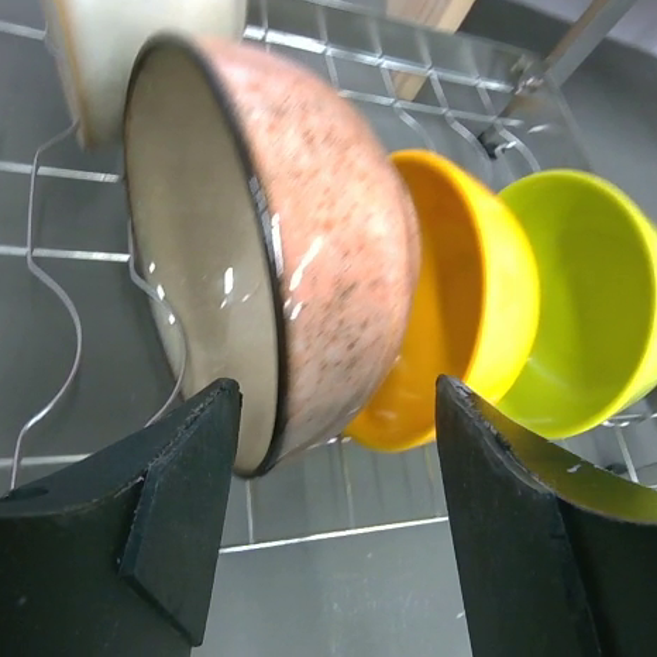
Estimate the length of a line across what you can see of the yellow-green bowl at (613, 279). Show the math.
True size ≈ 10.0 cm
Edges: (591, 428), (595, 177)
Size in pixels = √((595 − 591)² + (428 − 177)²) = 251 px
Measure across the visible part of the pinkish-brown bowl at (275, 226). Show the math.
True size ≈ 10.5 cm
Edges: (209, 41), (343, 427)
Size in pixels = √((343 − 209)² + (427 − 41)²) = 409 px
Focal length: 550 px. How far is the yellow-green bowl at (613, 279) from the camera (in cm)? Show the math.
Distance from the camera = focal length × true size / size in pixels = 550 × 10.0 / 251 = 21.9 cm
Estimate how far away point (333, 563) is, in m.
0.242
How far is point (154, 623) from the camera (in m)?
0.084
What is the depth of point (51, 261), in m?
0.259
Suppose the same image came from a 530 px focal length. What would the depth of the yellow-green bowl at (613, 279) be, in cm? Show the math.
Distance from the camera = focal length × true size / size in pixels = 530 × 10.0 / 251 = 21.1 cm
